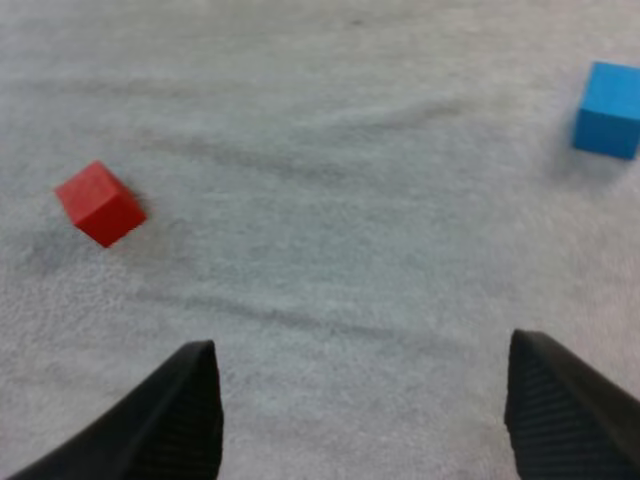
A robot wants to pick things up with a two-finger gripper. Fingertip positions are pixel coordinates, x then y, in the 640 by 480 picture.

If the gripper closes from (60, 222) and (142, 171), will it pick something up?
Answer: Yes

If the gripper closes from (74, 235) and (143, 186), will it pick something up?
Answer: Yes

